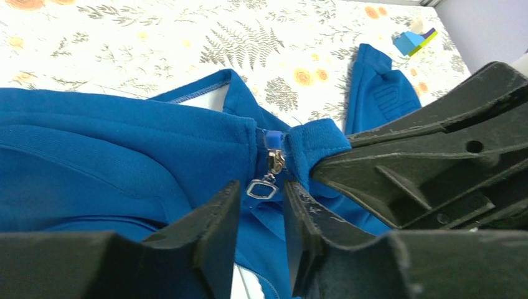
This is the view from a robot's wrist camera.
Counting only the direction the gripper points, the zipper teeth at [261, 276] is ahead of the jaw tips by 0.005 m.
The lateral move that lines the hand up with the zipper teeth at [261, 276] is 0.003 m left.
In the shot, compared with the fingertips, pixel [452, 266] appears lower.
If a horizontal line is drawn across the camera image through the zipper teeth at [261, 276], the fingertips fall above it.
